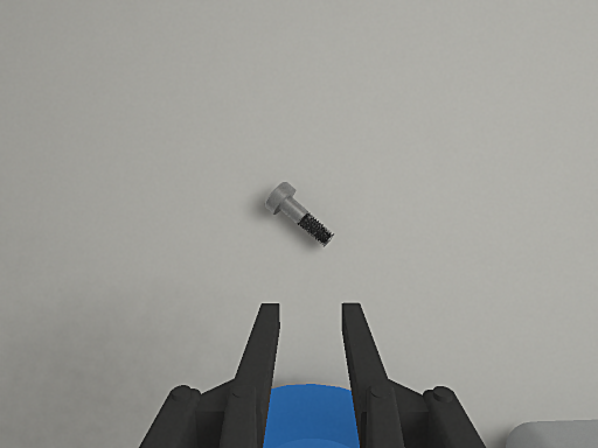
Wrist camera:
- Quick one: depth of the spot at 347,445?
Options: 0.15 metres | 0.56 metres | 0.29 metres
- 0.29 metres
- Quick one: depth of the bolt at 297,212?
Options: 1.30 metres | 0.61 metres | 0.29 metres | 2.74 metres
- 0.29 metres
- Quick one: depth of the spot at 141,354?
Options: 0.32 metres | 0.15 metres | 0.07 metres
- 0.32 metres
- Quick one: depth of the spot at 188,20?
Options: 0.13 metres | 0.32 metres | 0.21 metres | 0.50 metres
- 0.32 metres
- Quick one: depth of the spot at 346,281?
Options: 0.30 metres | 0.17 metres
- 0.30 metres
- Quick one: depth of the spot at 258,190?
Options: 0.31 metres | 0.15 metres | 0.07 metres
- 0.31 metres
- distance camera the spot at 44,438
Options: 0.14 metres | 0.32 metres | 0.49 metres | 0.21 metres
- 0.32 metres
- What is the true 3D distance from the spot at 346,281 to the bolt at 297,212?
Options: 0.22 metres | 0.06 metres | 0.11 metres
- 0.06 metres
